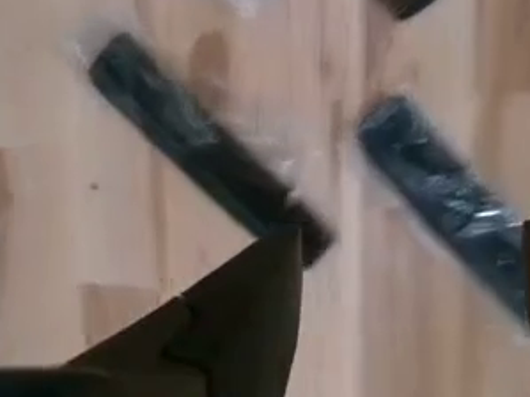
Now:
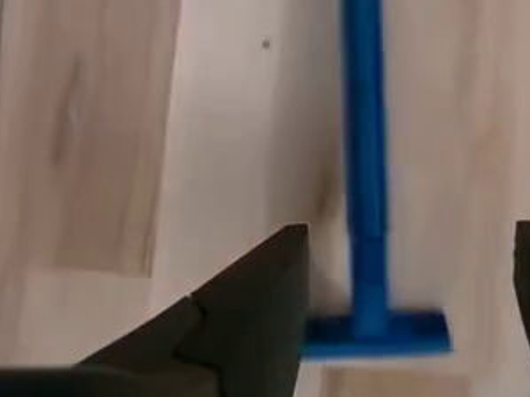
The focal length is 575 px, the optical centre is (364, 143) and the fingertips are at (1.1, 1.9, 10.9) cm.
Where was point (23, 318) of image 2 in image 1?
[504, 128]
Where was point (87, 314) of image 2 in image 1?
out of view
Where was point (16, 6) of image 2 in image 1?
out of view
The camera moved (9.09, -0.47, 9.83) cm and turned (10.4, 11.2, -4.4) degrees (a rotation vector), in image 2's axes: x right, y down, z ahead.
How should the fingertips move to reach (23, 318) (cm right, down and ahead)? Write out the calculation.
Match in image 1: (504, 128)
Lens distortion: small
With the camera's turn undone = (504, 128) rotated by (-10.4, -11.2, 4.4) degrees = (387, 239)
Parallax in x = 387 − 23 = 364 px
Pixels from centre = 387 − 364 = 23 px
Depth = (focal length × move right − pixels from centre × move ahead) / parallax = (575 × 9.09 − 23 × 9.83) / 364 = (5226.75 − 226.09) / 364 = 5000.66 / 364 = 13.7 cm
Right of the camera = (x − centre x) × depth / focal length = (23 − 364) × 13.7 / 575 = -8.1 cm
Down from the camera = (y − centre y) × depth / focal length = (318 − 143) × 13.7 / 575 = 4.2 cm
Offset = (right, down, depth) − fingertips = (-8.1, 4.2, 13.7) − (1.1, 1.9, 10.9) = (-9.2, 2.3, 2.8) cm
Is that point where the fingertips would close? no
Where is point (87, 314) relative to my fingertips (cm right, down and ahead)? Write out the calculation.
Match in image 1: out of view, so can't triangulate
Depth by eye ≈ 13.6 cm
Right of the camera = (x − centre x) × depth / focal length = (87 − 364) × 13.6 / 575 = -6.6 cm
Down from the camera = (y − centre y) × depth / focal length = (314 − 143) × 13.6 / 575 = 4.0 cm
Offset = (right, down, depth) − fingertips = (-6.6, 4.0, 13.6) − (1.1, 1.9, 10.9) = (-7.7, 2.1, 2.7) cm
Is that point where the fingertips would close? no
